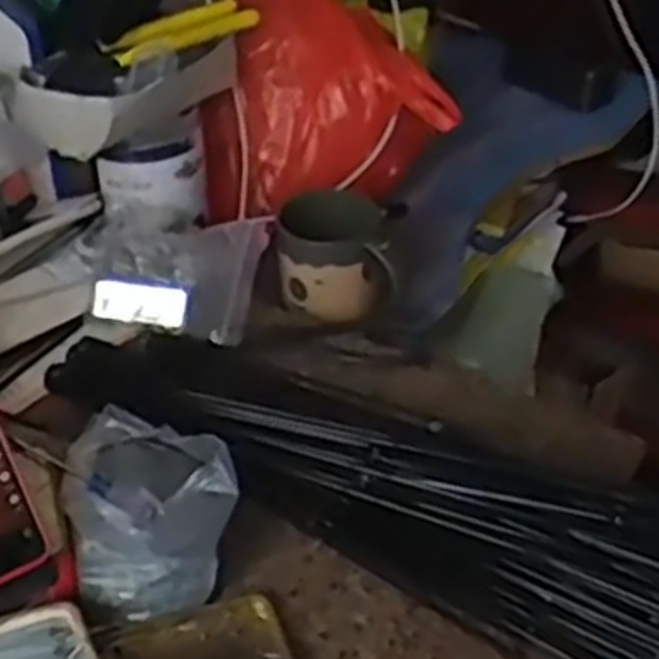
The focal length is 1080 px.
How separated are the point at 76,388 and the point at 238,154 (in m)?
0.341

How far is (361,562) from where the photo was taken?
0.631 meters

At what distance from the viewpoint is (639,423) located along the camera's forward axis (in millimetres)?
1626

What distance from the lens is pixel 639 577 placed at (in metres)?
0.591

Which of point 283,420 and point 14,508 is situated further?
point 283,420

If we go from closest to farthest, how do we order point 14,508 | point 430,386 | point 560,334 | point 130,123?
point 14,508 → point 430,386 → point 130,123 → point 560,334

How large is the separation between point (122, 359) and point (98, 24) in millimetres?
344

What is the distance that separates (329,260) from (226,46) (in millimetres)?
219

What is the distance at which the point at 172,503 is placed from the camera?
2.006 ft

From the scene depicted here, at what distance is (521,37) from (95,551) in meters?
1.104

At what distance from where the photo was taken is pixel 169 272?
2.687ft

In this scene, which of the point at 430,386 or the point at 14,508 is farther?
the point at 430,386

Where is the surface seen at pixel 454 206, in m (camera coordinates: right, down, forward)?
(0.124, -0.122, 1.092)

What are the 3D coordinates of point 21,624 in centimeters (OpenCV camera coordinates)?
(-16.5, 15.8, 56.2)

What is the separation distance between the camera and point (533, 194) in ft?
4.343

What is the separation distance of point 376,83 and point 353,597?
20.14 inches

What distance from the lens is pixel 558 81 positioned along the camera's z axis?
1.272 meters

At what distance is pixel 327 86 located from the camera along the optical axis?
96.2 centimetres

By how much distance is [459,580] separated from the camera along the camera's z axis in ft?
2.000

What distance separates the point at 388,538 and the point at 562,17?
0.952m

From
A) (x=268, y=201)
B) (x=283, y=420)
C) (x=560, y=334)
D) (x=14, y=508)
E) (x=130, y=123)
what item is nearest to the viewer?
(x=14, y=508)

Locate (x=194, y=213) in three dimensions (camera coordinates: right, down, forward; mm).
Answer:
(-119, -101, 948)

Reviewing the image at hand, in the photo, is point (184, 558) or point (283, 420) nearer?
point (184, 558)
